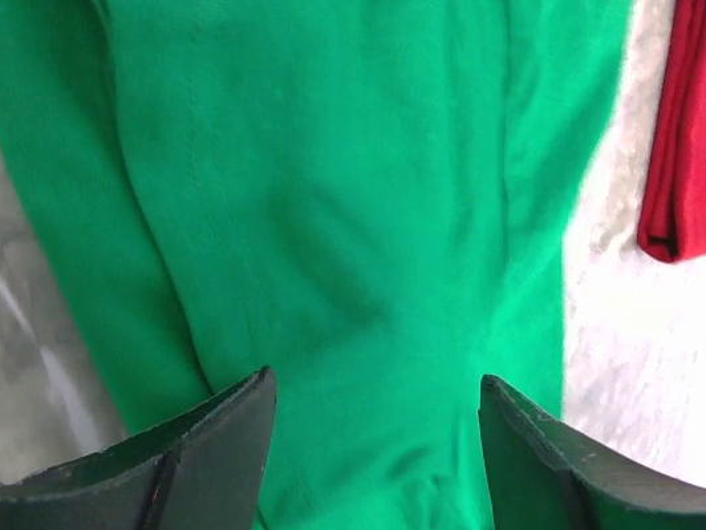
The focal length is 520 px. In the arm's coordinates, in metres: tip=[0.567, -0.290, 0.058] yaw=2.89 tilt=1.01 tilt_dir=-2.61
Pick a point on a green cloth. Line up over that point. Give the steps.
Green cloth: pixel (323, 191)
Going straight down, the gripper lands at: (312, 362)
Error right in the image ≈ 0.002 m
Error up in the image ≈ 0.053 m
Image right, in the arm's axes = (cos(yaw), sin(yaw)) = (cos(2.89), sin(2.89)) = (-0.969, 0.249)
Image up, in the arm's axes = (-sin(yaw), cos(yaw)) = (-0.249, -0.969)
Move = error right · image right + error up · image up = 0.002 · (-0.969, 0.249) + 0.053 · (-0.249, -0.969) = (-0.015, -0.051) m
New position = tip + move = (0.567, -0.290) + (-0.015, -0.051) = (0.552, -0.341) m
Distance to move = √((-0.015)² + (-0.051)²) = 0.053 m
Lined up before the move (within 0.02 m)? 0.053 ≥ 0.02, so no
